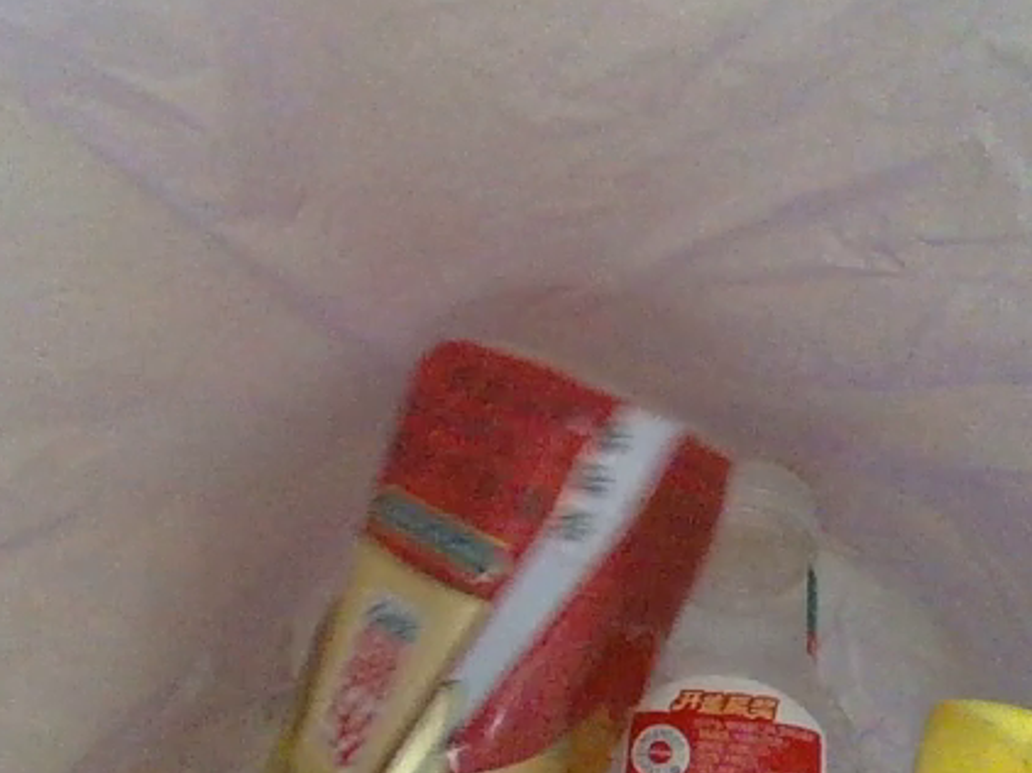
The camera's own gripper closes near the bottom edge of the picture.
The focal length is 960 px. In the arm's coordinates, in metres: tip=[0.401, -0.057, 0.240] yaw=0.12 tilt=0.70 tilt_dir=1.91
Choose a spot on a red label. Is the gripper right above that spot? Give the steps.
Red label: at (460, 739)
Going straight down, the gripper lands at: (537, 696)
Error right in the picture ≈ -0.015 m
Error up in the picture ≈ -0.008 m
Picture right, in the arm's axes = (cos(yaw), sin(yaw)) = (cos(0.12), sin(0.12)) = (0.993, 0.120)
Picture up, in the arm's axes = (-sin(yaw), cos(yaw)) = (-0.120, 0.993)
Move = error right * picture right + error up * picture up = -0.015 * (0.993, 0.120) + (-0.008) * (-0.120, 0.993) = (-0.014, -0.010) m
Target = tip + move = (0.401, -0.057) + (-0.014, -0.010) = (0.387, -0.067) m
Distance to move = sqrt((-0.014)^2 + (-0.010)^2) = 0.017 m
Lined up (within 0.02 m)? 0.017 < 0.02, so yes
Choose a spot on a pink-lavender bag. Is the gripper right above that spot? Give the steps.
Pink-lavender bag: at (387, 103)
Going straight down, the gripper lands at: (537, 696)
Error right in the picture ≈ -0.009 m
Error up in the picture ≈ 0.083 m
Picture right, in the arm's axes = (cos(yaw), sin(yaw)) = (cos(0.12), sin(0.12)) = (0.993, 0.120)
Picture up, in the arm's axes = (-sin(yaw), cos(yaw)) = (-0.120, 0.993)
Move = error right * picture right + error up * picture up = -0.009 * (0.993, 0.120) + 0.083 * (-0.120, 0.993) = (-0.019, 0.081) m
Target = tip + move = (0.401, -0.057) + (-0.019, 0.081) = (0.382, 0.024) m
Distance to move = sqrt((-0.019)^2 + 0.081^2) = 0.083 m
Lined up (within 0.02 m)? 0.083 >= 0.02, so no
